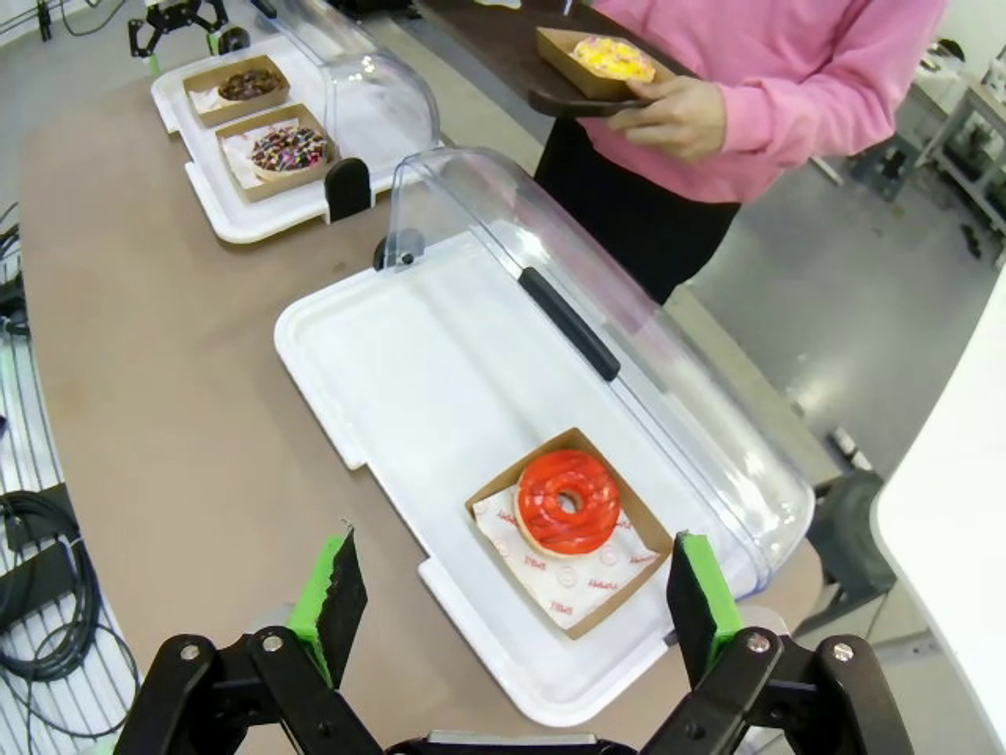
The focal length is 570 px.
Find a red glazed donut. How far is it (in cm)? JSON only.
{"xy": [574, 475], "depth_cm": 47.9}
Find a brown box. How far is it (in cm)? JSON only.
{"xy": [651, 530], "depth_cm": 48.4}
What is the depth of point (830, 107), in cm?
46.6
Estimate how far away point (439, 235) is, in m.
0.59
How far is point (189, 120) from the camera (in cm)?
65.7
